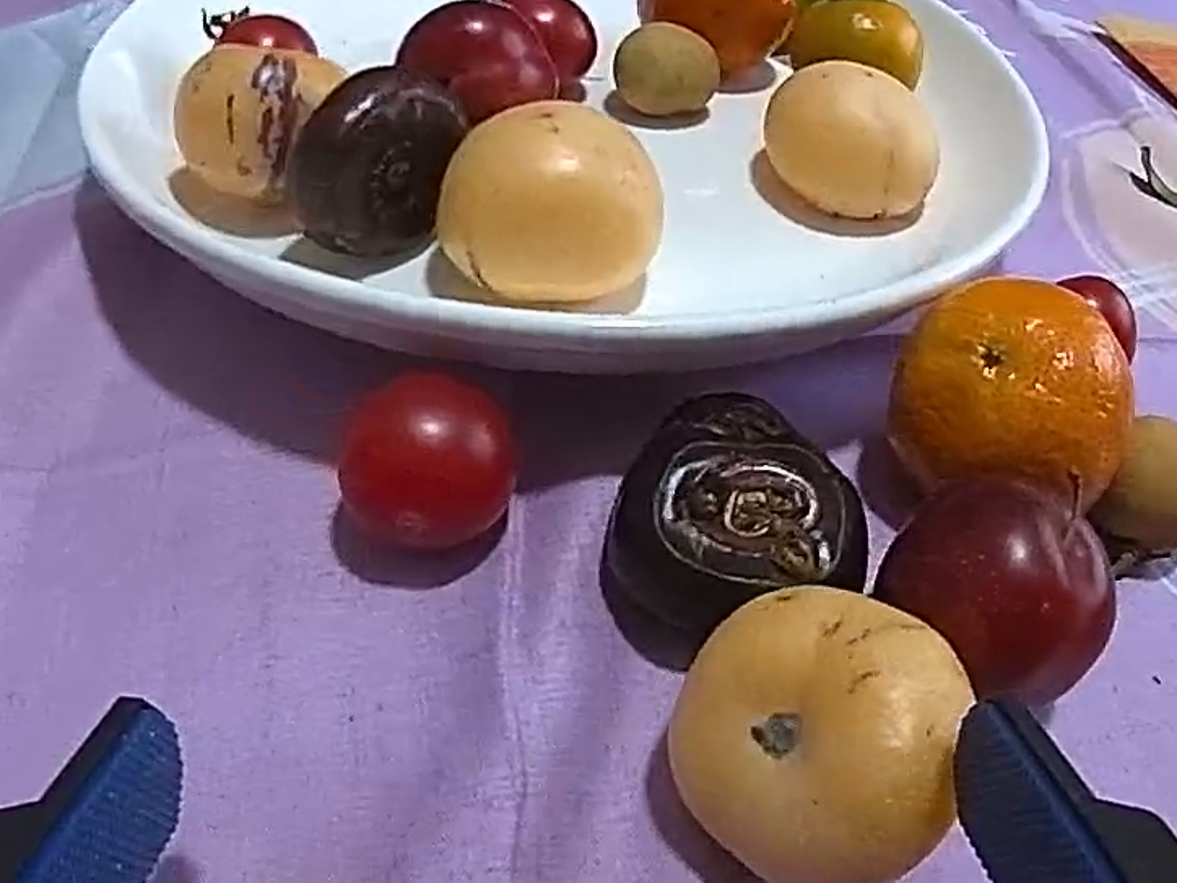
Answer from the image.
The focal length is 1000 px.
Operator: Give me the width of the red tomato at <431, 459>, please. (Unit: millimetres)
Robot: Roughly 29mm.
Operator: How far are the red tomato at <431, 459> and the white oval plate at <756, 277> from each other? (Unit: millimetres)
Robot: Roughly 98mm.
